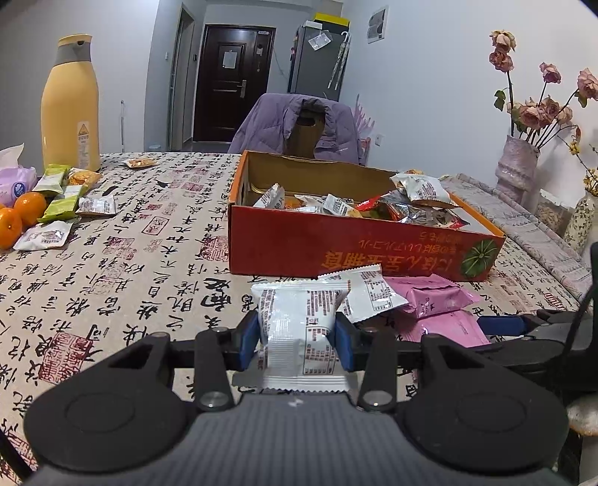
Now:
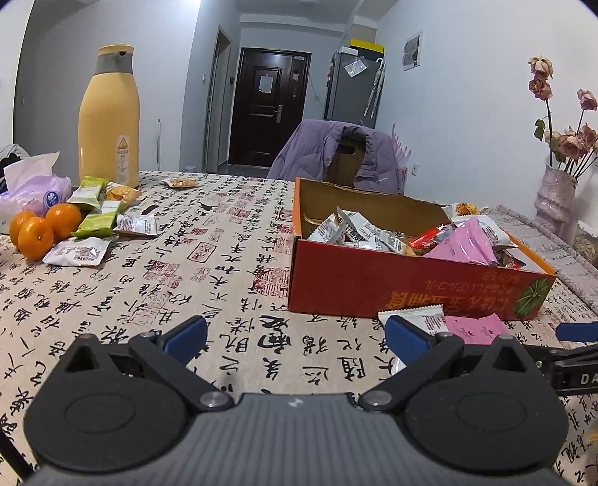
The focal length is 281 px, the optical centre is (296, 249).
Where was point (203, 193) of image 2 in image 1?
[160, 171]
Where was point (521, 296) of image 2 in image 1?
[467, 257]
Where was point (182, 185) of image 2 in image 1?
[140, 165]
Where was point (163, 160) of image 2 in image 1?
[127, 141]
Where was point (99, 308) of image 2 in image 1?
[64, 284]
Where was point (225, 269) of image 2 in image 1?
[175, 239]
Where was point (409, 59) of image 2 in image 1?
[373, 32]
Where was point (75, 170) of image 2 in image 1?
[39, 158]
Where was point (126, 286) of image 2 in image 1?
[88, 262]
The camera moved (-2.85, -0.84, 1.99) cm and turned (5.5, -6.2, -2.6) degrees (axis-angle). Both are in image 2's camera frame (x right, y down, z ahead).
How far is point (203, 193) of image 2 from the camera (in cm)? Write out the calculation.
Same point in image 1: (160, 171)
Lens distortion: too large to triangulate
Estimated depth: about 51.0 cm
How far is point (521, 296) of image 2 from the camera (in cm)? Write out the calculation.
Same point in image 1: (467, 257)
Lens distortion: too large to triangulate
Estimated depth: about 23.7 cm
